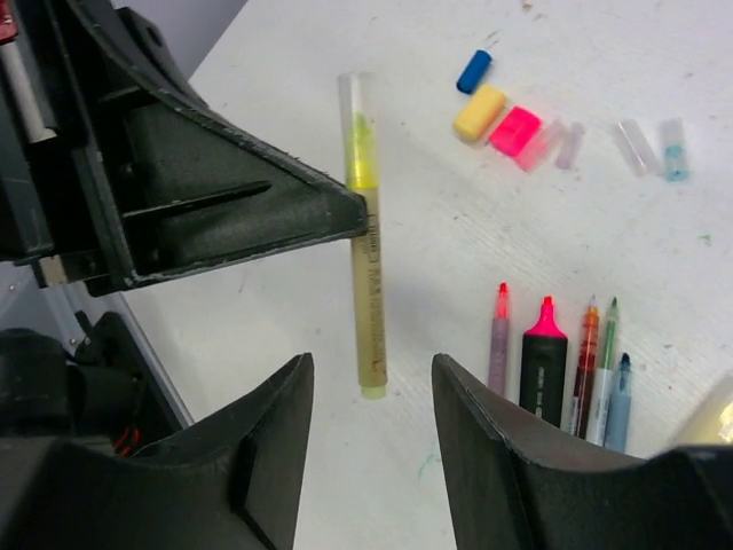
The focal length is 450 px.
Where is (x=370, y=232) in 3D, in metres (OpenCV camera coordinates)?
(-0.002, -0.018, 0.160)

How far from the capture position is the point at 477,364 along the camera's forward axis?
312mm

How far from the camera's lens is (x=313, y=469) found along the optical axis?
348 millimetres

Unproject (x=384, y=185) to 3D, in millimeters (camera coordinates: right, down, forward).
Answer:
(7, -81, 377)

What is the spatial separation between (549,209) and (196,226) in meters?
0.243

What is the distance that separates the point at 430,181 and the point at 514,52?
121mm

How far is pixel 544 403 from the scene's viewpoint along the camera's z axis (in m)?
0.276

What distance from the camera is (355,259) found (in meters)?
0.164

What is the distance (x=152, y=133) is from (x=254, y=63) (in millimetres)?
382

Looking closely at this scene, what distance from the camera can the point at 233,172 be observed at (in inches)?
6.03

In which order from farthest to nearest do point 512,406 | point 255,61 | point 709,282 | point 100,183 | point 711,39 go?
1. point 255,61
2. point 711,39
3. point 709,282
4. point 100,183
5. point 512,406

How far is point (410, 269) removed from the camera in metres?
0.349

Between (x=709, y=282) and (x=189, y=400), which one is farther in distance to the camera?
(x=189, y=400)

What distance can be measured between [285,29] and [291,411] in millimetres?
474

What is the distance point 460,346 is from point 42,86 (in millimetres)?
267

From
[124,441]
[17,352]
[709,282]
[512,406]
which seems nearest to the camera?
[512,406]

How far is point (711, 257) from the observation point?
266 millimetres

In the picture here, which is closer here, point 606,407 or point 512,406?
point 512,406

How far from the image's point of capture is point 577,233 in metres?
0.302

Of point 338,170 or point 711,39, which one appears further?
point 338,170

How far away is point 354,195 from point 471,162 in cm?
22.0

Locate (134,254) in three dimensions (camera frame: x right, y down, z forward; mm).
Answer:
(-79, -9, 147)

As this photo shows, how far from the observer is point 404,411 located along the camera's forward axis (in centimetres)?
32.7
